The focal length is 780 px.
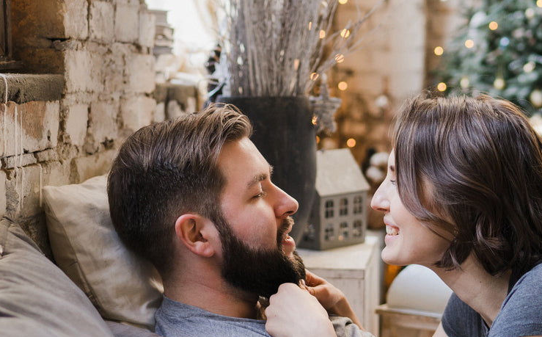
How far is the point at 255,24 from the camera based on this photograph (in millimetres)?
2407

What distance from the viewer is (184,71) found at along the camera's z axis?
3.18m

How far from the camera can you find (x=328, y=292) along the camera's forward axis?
6.16ft

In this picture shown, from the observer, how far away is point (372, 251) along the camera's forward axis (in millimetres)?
2830

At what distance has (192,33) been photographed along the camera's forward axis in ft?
12.2

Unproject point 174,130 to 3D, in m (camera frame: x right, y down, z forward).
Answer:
(-0.20, -0.08, 1.62)

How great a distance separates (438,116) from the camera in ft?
4.96

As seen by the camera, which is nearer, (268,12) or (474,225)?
(474,225)

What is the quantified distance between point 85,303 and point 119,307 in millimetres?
325

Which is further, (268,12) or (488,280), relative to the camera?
(268,12)

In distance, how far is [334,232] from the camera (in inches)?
109

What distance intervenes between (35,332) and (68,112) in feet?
3.00

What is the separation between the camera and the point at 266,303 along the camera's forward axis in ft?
5.70

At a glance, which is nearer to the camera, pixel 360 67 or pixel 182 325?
pixel 182 325

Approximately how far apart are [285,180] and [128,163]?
786mm

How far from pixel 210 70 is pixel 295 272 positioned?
160 cm

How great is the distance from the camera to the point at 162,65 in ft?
9.49

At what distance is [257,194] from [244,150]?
0.31 feet

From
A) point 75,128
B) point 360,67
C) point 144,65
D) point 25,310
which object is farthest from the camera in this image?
point 360,67

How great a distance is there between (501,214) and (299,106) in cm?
99

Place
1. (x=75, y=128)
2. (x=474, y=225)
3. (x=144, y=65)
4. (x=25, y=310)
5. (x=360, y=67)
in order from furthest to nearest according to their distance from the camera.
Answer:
(x=360, y=67)
(x=144, y=65)
(x=75, y=128)
(x=474, y=225)
(x=25, y=310)

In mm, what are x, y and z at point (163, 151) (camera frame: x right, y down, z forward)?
(-222, -35, 1591)

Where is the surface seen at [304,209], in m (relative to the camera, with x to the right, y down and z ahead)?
(0.10, 0.13, 2.40)
